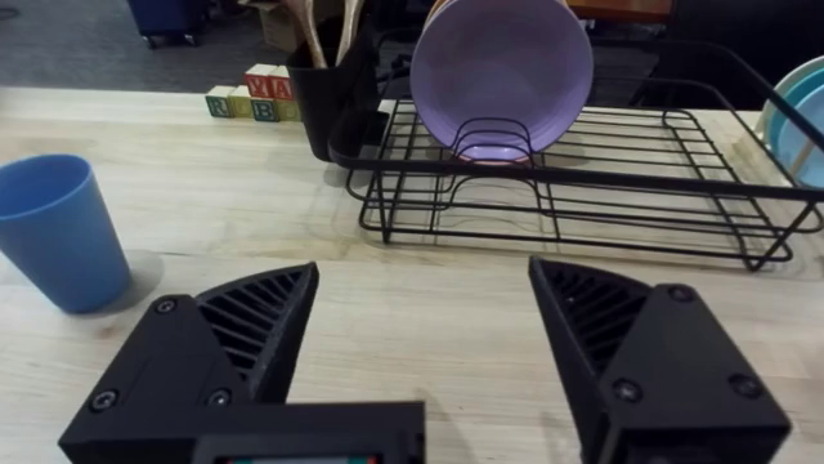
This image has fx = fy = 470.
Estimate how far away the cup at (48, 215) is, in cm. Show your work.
Physical span ~ 12.1 cm
Endpoints: (26, 159), (87, 314)
Span in the image = sqrt((87 - 26)**2 + (314 - 159)**2) = 167 px
Distance = focal length * physical span / span in the image = 470 * 12.1 / 167 = 34.1 cm
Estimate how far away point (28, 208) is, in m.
0.345
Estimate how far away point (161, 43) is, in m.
3.433
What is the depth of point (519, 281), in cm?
38.9
